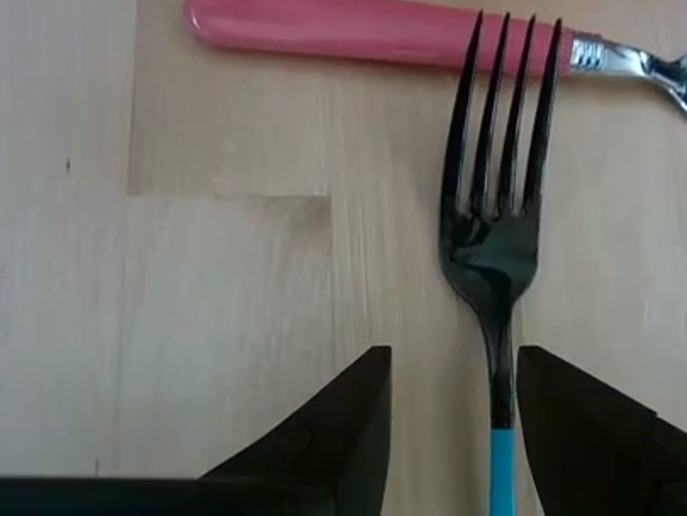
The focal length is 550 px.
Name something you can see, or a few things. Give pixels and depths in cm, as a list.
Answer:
- pink-handled fork [414,29]: 13.7 cm

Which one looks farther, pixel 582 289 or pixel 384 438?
pixel 582 289

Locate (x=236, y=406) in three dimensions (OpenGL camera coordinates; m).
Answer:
(-0.023, -0.033, -0.125)

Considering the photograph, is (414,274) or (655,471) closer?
(655,471)

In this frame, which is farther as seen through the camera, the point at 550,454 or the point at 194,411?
the point at 194,411

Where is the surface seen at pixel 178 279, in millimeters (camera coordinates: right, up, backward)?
(-37, -5, -130)

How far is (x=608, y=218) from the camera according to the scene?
0.451 ft

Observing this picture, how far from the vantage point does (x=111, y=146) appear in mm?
136

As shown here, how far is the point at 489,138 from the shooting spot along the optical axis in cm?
13.7

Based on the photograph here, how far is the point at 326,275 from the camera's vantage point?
131mm

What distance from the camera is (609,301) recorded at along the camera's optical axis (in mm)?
133

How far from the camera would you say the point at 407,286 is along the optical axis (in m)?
0.132

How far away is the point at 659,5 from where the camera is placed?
0.497ft

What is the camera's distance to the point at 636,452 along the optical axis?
0.060 m

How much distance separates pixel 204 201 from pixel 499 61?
0.264 ft

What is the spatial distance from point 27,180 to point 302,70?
69 mm

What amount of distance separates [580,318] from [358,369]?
70 millimetres

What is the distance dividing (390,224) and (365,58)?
44mm
